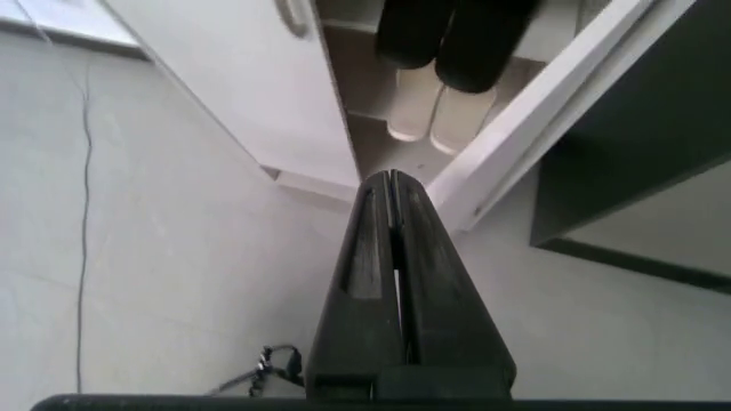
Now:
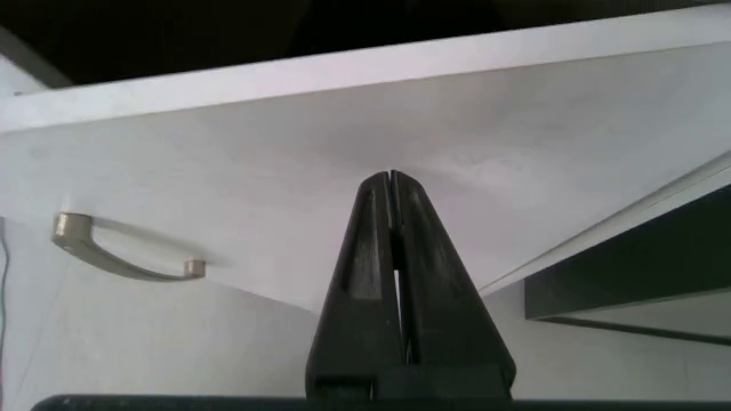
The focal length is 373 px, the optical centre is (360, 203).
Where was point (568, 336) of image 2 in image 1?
[564, 267]
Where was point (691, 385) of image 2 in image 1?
[663, 319]
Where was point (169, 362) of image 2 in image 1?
[222, 245]
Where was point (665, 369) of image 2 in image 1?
[643, 304]
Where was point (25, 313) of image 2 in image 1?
[105, 191]
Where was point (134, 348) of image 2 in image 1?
[193, 230]
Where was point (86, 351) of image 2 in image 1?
[153, 227]
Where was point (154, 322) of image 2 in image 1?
[211, 211]
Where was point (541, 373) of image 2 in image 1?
[536, 294]
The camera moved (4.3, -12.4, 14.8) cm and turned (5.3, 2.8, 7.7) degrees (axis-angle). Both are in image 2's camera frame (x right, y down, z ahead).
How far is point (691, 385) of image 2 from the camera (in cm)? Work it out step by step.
Match in image 1: (663, 319)
Lens distortion: too large to triangulate
Estimated depth ≈ 83.3 cm
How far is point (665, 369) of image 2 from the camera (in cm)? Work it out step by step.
Match in image 1: (643, 304)
Lens distortion: too large to triangulate
Estimated depth ≈ 84.8 cm
